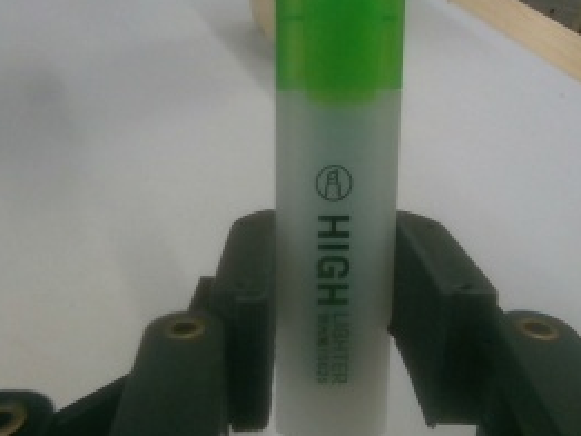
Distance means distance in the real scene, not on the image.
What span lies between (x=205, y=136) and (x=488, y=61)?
223mm

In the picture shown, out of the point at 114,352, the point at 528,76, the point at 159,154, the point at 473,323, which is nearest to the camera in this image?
the point at 473,323

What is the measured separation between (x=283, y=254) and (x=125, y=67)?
281 millimetres

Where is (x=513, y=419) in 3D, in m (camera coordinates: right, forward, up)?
(0.030, 0.064, -0.027)

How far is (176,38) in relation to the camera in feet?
1.150

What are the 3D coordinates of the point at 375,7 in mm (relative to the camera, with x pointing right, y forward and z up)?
(15, 84, 37)

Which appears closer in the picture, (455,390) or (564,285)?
(455,390)

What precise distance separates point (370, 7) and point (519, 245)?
20.1 centimetres

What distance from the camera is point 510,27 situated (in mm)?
444

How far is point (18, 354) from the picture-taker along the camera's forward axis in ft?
0.670

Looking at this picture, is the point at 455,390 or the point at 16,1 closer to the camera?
the point at 455,390

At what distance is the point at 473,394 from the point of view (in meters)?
0.077

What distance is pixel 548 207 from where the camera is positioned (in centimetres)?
26.5

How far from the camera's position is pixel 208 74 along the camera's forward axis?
32.6 centimetres

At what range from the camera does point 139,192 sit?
0.855 feet

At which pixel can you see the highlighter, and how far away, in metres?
[337, 207], 0.091 metres

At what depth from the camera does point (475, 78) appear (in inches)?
13.58

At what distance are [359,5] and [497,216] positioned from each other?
205mm
